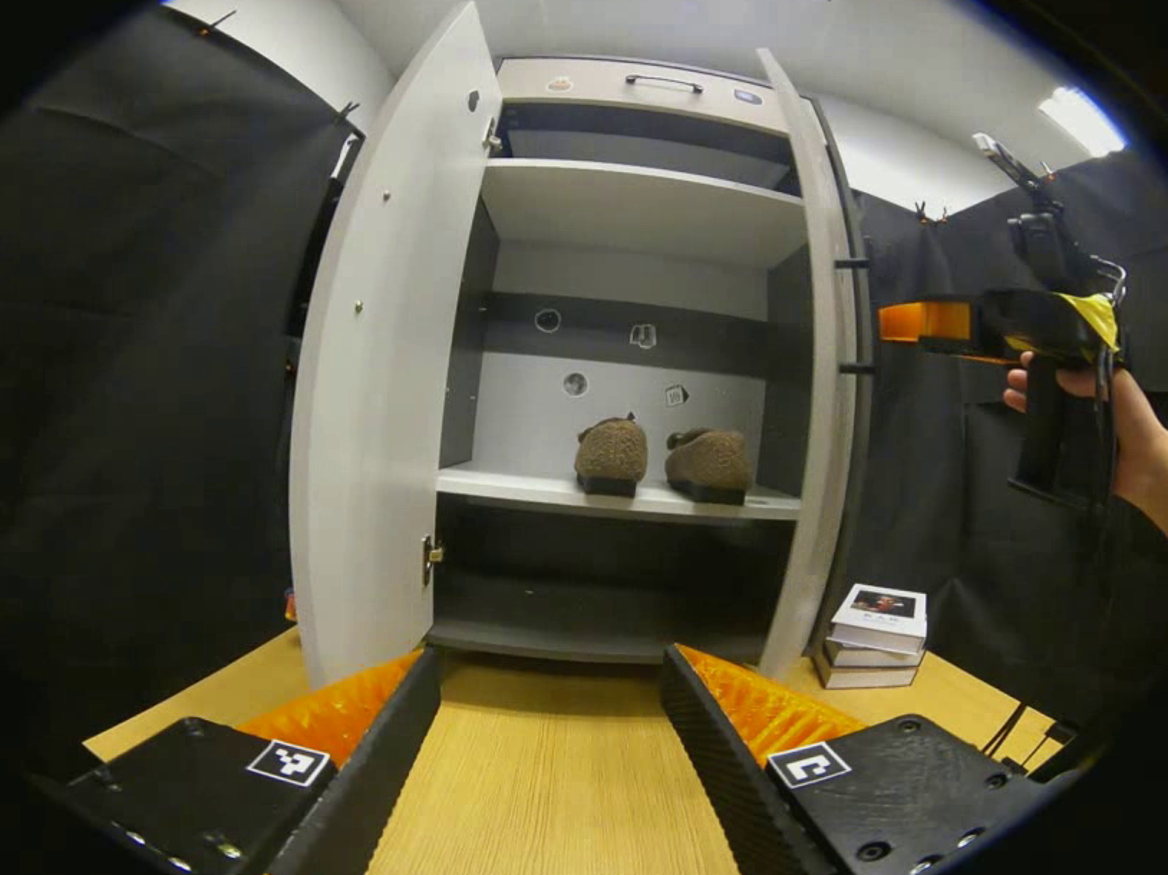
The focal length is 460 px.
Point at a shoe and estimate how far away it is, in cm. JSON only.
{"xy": [611, 443], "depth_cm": 46.7}
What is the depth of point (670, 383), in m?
0.758
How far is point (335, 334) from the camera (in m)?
0.252
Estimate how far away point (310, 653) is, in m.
0.251
